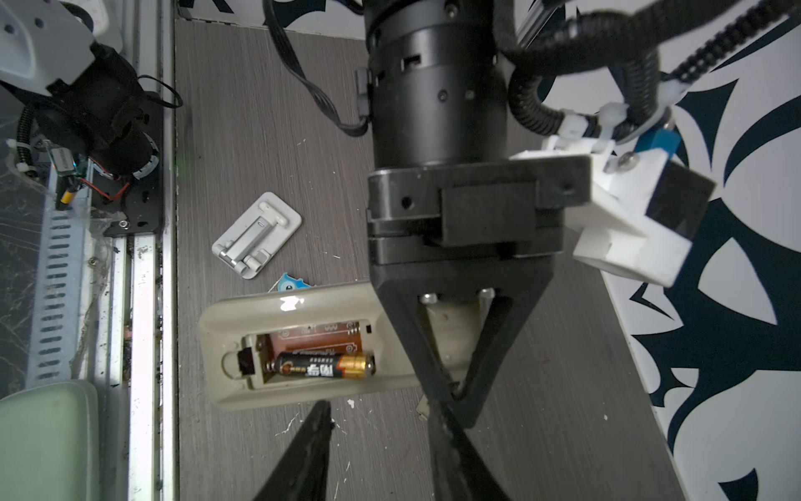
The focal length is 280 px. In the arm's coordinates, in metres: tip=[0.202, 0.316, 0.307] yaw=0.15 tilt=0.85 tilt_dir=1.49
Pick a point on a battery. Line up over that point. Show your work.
Battery: pixel (313, 364)
Going straight down, the gripper lands at: (360, 401)
Error right in the image ≈ -0.022 m
Error up in the image ≈ 0.015 m
Image right, in the arm's axes = (cos(yaw), sin(yaw)) = (cos(0.15), sin(0.15)) = (0.989, 0.149)
Image up, in the arm's axes = (-sin(yaw), cos(yaw)) = (-0.149, 0.989)
Move = error right × image right + error up × image up = -0.022 × (0.989, 0.149) + 0.015 × (-0.149, 0.989) = (-0.024, 0.012) m
Goal = tip + move = (0.202, 0.316) + (-0.024, 0.012) = (0.178, 0.328) m
Distance to move = √((-0.024)² + 0.012²) = 0.027 m
Already lined up (within 0.02 m)? 0.027 ≥ 0.02, so no
